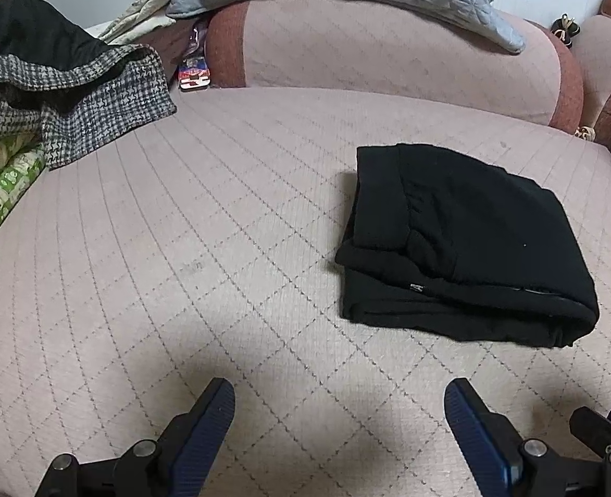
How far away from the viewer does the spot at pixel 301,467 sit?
145 mm
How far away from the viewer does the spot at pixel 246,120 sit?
430 mm
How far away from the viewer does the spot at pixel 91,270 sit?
248 mm
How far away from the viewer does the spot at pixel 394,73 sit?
521 mm
